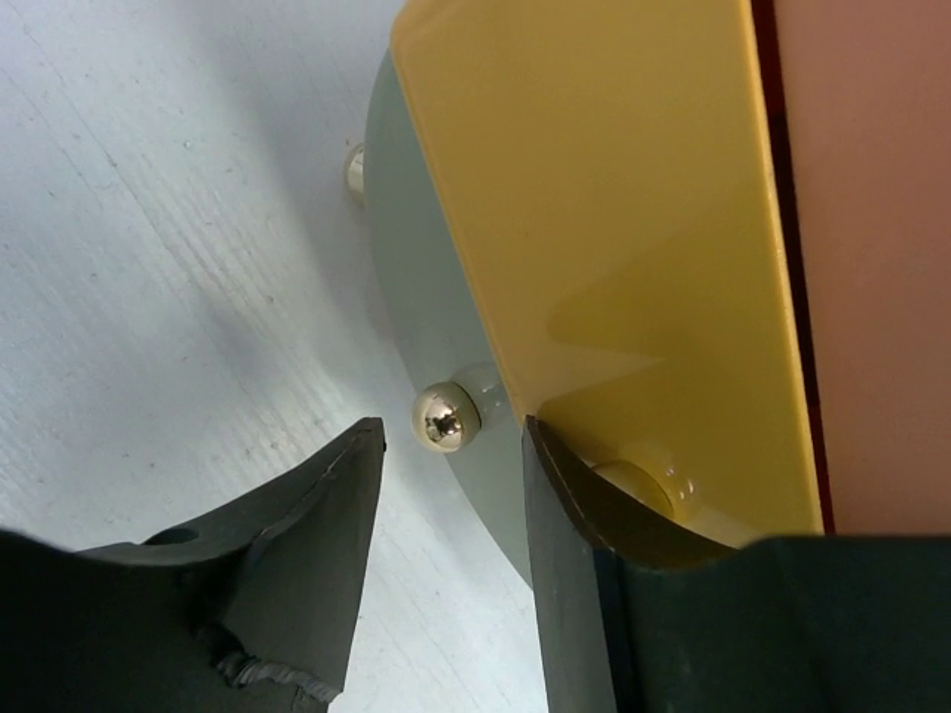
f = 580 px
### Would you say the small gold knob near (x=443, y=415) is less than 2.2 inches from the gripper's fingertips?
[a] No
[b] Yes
[b]

